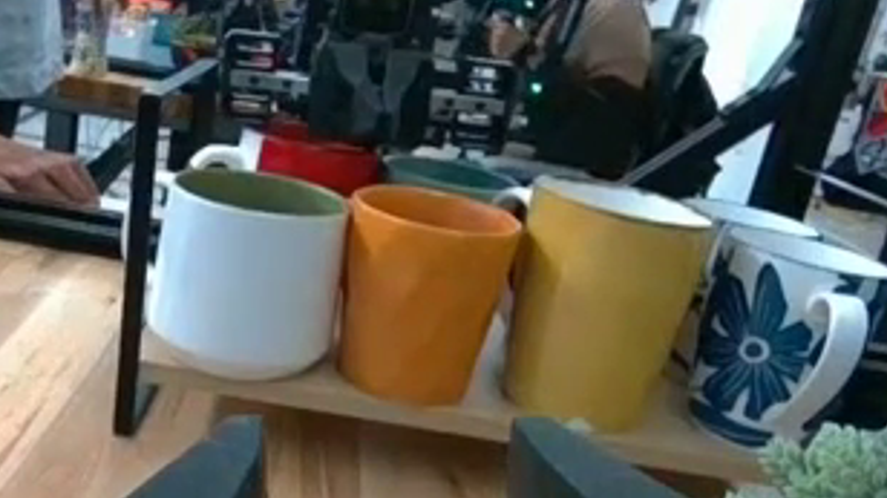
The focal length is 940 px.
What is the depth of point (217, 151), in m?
0.572
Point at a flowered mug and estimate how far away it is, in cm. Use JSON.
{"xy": [799, 295], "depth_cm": 46.2}
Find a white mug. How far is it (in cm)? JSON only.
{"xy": [254, 223], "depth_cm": 44.8}
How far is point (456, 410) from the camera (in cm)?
49.3
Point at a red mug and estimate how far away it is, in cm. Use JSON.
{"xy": [280, 151], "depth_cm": 55.0}
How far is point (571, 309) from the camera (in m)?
0.471
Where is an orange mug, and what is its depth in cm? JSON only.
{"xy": [433, 243], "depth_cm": 44.9}
